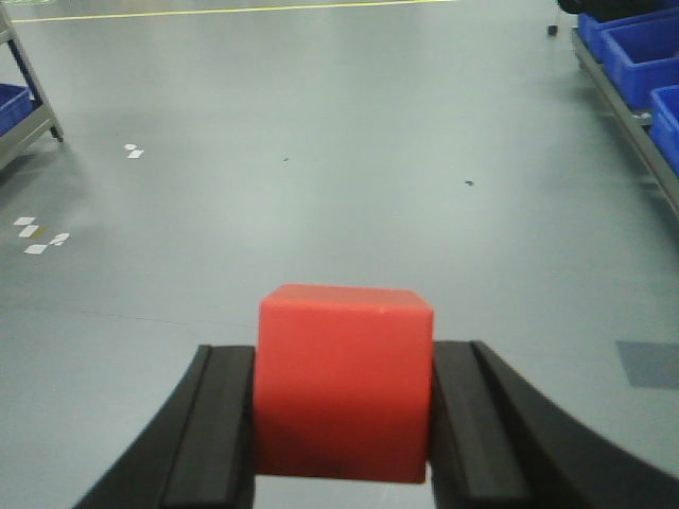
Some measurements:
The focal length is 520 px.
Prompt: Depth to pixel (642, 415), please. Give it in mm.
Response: Pixel (642, 415) sits 1107 mm from the camera.

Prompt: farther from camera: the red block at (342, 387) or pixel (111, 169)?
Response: Out of the red block at (342, 387) and pixel (111, 169), the one further from the camera is pixel (111, 169).

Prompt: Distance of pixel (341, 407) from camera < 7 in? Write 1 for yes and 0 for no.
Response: 1

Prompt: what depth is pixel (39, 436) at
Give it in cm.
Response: The distance between the lens and pixel (39, 436) is 123.9 cm.

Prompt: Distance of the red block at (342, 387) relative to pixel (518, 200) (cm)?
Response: Pixel (518, 200) and the red block at (342, 387) sit about 172.4 cm from each other.

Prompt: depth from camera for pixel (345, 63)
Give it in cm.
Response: Along the camera's viewing axis, pixel (345, 63) is 283.1 cm out.

